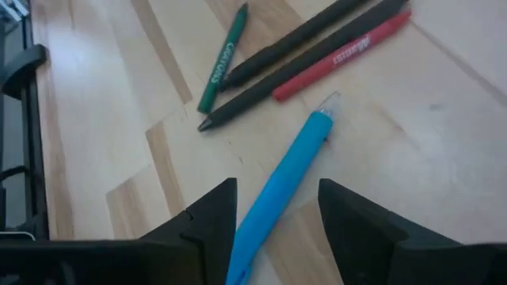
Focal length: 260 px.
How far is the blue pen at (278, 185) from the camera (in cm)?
12.6
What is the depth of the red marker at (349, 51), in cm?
14.5
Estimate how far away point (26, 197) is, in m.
0.203
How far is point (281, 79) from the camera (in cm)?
15.5
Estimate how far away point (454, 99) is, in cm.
12.3
